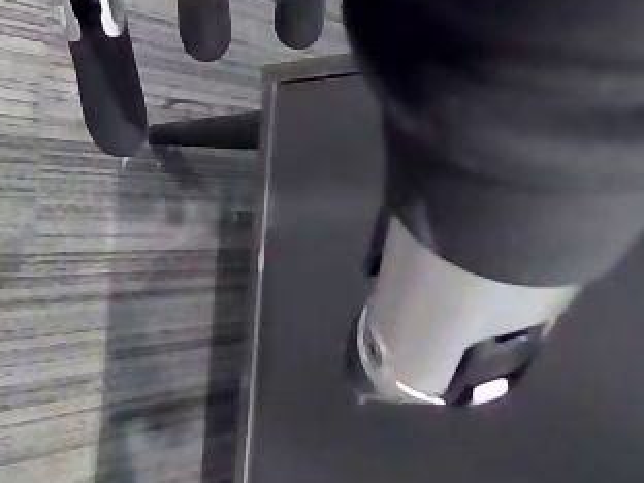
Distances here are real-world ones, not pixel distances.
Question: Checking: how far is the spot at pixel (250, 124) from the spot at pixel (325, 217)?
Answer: 17.4 centimeters

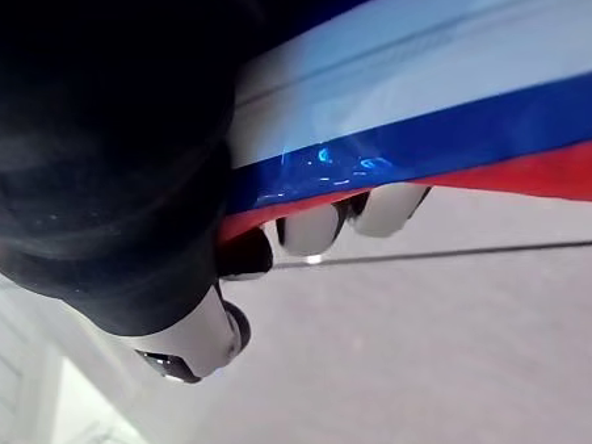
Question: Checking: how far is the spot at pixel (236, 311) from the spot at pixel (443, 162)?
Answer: 7.4 centimeters

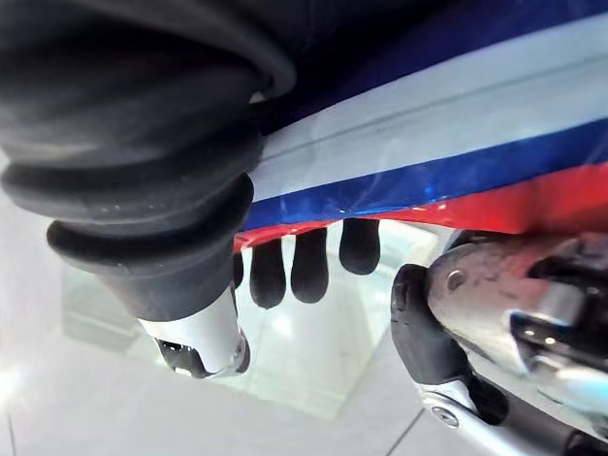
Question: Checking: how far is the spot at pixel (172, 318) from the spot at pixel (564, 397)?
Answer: 10.1 centimeters

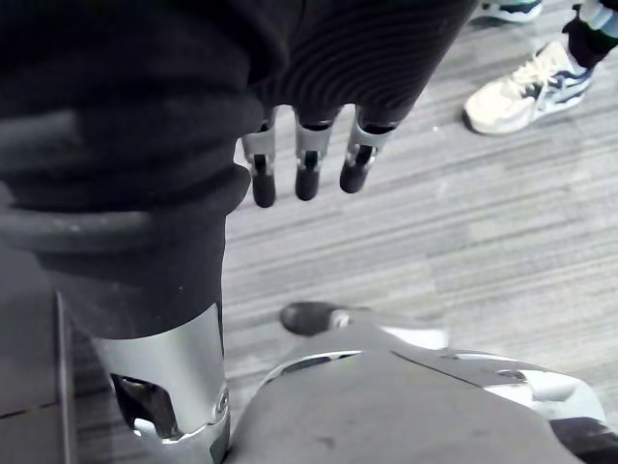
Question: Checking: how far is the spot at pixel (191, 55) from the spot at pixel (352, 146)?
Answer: 10.3 centimeters

